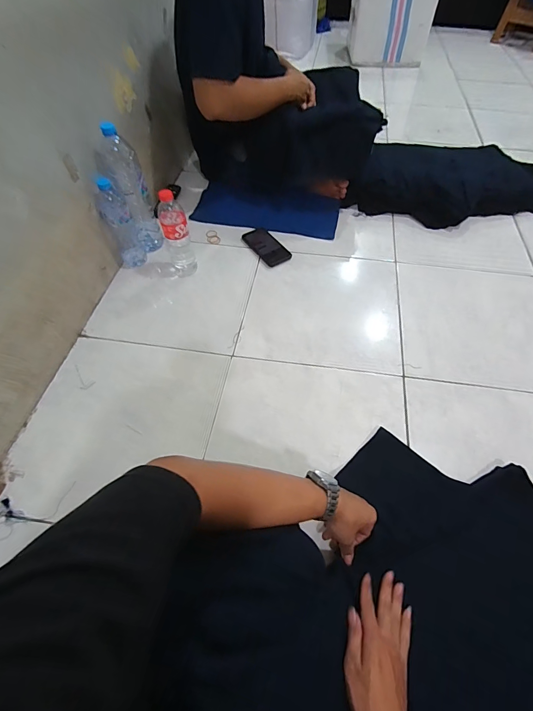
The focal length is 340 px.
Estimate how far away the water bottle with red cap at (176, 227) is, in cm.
88.1
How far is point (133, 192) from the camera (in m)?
0.843
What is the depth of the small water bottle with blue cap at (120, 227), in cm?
88.8
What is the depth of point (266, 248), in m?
1.031
